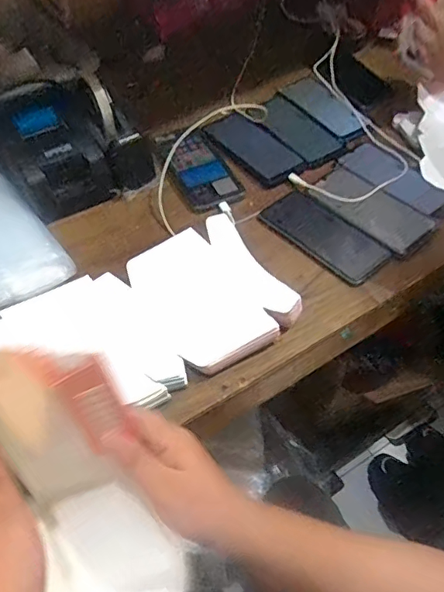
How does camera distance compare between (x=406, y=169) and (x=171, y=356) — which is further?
(x=406, y=169)

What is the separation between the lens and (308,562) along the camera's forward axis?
0.33m

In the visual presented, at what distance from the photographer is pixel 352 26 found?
2.882 feet

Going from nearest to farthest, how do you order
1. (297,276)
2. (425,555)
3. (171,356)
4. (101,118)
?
(425,555), (171,356), (297,276), (101,118)

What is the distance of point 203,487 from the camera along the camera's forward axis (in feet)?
1.07

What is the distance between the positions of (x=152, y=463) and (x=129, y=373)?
17.7 centimetres

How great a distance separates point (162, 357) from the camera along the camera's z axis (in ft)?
1.67

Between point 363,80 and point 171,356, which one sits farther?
point 363,80

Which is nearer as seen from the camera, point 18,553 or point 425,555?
point 18,553

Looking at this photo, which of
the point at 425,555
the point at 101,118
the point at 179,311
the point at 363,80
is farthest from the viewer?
the point at 363,80

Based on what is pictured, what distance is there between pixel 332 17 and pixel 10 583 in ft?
2.98

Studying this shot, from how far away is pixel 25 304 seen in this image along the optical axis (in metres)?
0.55

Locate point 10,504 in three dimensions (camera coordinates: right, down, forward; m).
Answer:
(-0.133, 0.131, 0.288)

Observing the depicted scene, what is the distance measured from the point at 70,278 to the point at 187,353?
180mm

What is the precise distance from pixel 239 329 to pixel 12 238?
31.2cm

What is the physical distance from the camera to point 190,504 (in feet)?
1.04

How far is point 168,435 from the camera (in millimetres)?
334

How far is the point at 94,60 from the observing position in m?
0.76

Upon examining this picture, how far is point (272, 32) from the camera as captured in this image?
0.90 m

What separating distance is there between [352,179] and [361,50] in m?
0.27

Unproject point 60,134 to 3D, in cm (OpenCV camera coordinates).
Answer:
(-22.0, -21.3, 71.4)

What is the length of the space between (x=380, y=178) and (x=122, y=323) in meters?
0.42

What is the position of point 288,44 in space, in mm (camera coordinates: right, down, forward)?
(107, -401, 907)
